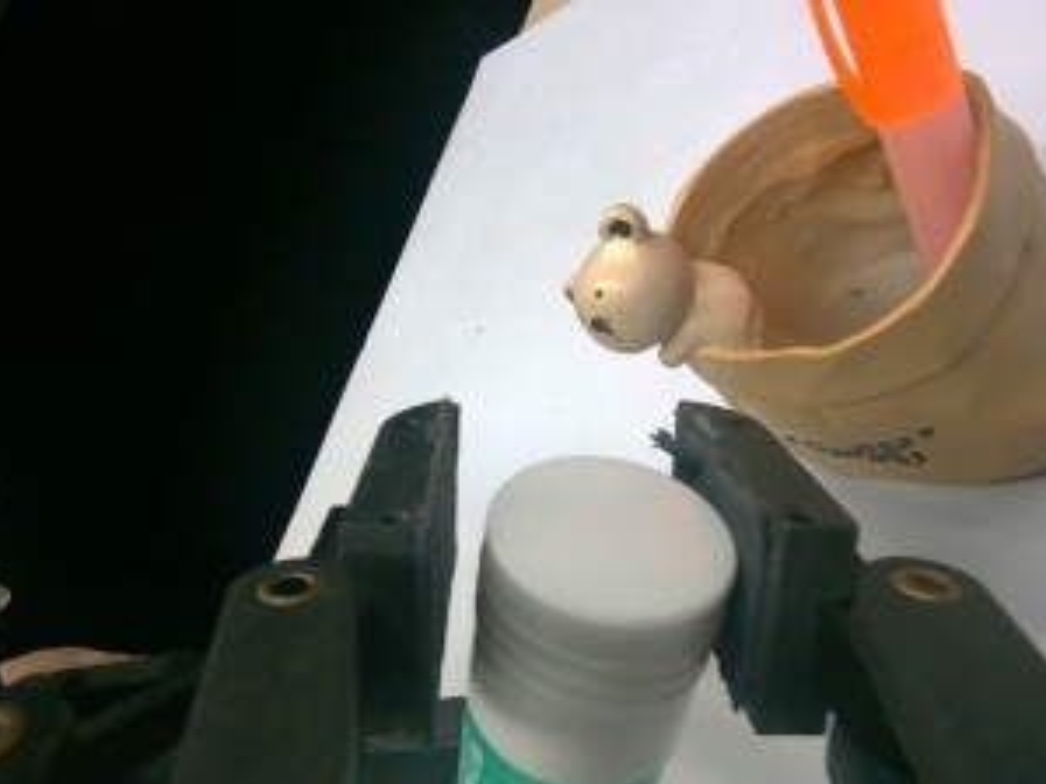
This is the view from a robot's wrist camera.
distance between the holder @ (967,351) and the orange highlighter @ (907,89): 1.9 in.
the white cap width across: 1.0 in.
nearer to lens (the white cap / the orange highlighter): The white cap.
